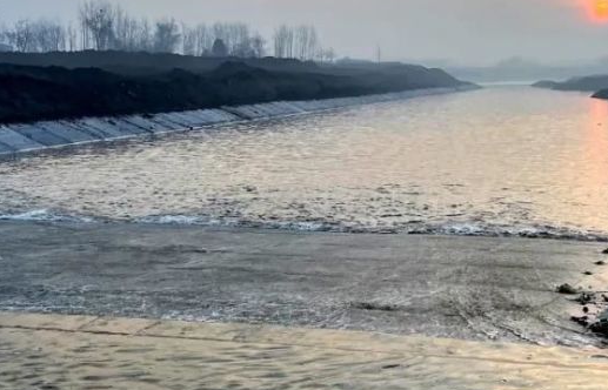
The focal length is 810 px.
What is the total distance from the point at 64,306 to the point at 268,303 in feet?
12.6

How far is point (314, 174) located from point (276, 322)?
75.9ft

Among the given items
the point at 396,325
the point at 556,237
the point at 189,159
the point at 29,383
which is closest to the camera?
the point at 29,383

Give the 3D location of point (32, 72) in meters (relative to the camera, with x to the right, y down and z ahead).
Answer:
(-24.01, -10.88, 72.11)

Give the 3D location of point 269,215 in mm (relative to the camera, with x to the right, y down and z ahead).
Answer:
(-1088, 658, 26091)

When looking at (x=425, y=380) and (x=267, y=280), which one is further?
(x=267, y=280)

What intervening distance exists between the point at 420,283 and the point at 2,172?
28.0 meters

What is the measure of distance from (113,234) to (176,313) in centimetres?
879

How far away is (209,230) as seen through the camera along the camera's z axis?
23472 millimetres

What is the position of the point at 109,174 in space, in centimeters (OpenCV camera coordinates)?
(-896, -95, 3770)

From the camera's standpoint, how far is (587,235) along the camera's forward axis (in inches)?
891

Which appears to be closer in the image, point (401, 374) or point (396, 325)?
point (401, 374)

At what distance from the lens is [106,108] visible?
68.4m

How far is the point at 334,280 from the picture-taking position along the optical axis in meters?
17.3

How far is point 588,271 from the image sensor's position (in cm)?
1813

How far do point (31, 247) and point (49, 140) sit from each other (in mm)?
35802

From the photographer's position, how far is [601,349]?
41.1 ft

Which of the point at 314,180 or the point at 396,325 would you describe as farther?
the point at 314,180

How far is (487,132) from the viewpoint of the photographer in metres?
64.8

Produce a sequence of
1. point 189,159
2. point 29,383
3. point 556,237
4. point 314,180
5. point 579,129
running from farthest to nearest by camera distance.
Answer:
point 579,129
point 189,159
point 314,180
point 556,237
point 29,383

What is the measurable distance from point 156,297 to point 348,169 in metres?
23.5

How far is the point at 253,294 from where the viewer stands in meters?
16.2

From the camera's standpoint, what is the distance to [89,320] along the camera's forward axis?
14418 millimetres
